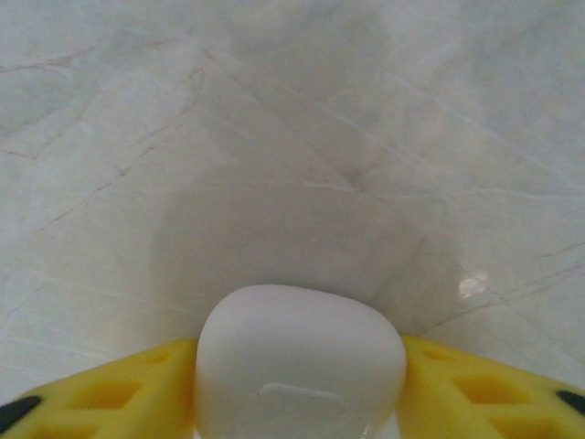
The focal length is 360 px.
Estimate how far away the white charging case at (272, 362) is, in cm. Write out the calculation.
True size ≈ 4.2 cm
Opposite edges: (196, 362), (405, 362)
Size in pixels = 405 - 196 = 209 px
Depth = focal length × true size / size in pixels = 360 × 4.2 / 209 = 7.2 cm
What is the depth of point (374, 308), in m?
0.088
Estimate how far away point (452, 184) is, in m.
0.075
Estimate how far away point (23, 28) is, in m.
0.068
